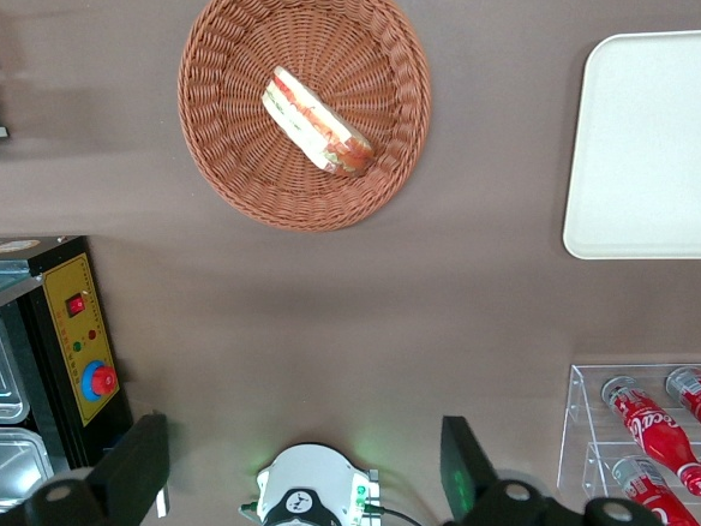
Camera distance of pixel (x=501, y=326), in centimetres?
Somewhere near 66.2 centimetres.

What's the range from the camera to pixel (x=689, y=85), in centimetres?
Roughly 54.5 centimetres from the viewpoint.

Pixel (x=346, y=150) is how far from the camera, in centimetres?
The depth is 49.1 centimetres.

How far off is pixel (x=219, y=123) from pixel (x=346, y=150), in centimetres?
I get 19.6 centimetres.

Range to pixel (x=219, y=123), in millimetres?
It's about 587 millimetres away.

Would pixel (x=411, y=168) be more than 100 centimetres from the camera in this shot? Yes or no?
No.

